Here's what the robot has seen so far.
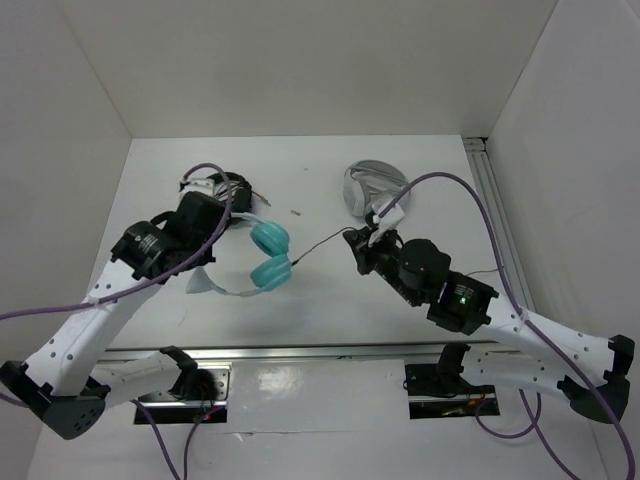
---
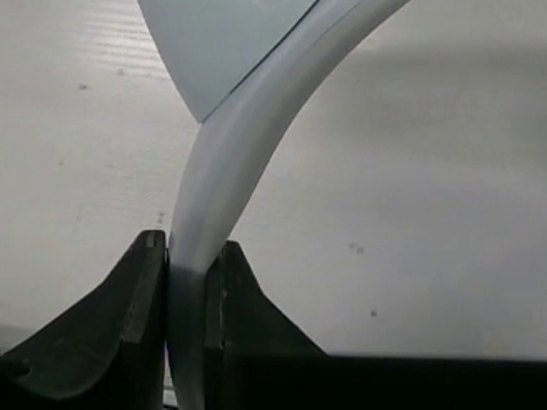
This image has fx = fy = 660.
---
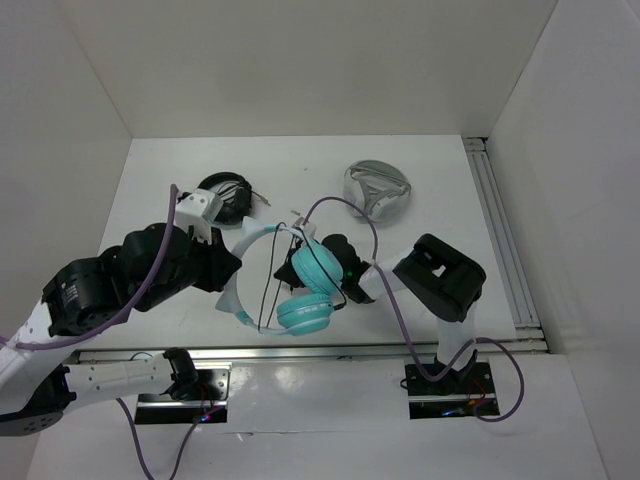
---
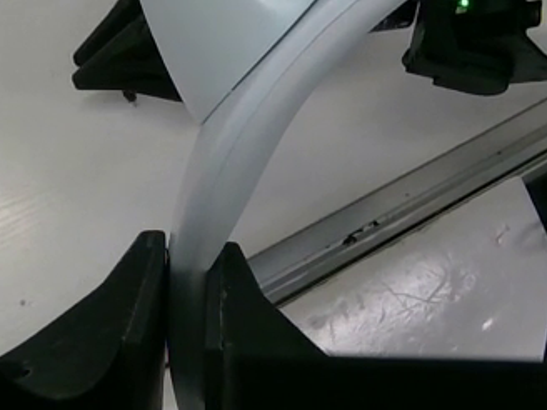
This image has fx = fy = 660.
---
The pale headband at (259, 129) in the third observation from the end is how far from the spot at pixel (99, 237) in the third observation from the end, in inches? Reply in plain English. About 12 inches apart.
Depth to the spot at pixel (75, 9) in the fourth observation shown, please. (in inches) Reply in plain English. Roughly 18 inches.
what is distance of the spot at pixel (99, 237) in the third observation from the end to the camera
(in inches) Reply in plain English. Estimated at 16 inches.
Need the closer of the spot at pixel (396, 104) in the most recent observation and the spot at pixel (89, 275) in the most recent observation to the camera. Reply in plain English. The spot at pixel (89, 275) in the most recent observation is closer.
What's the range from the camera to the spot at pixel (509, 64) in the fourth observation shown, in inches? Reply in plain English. It's 14 inches away.
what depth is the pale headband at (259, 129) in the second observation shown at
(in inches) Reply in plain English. It's roughly 5 inches from the lens.
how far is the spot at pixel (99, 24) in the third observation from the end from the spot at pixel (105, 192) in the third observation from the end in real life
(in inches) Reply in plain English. Looks like 4 inches.
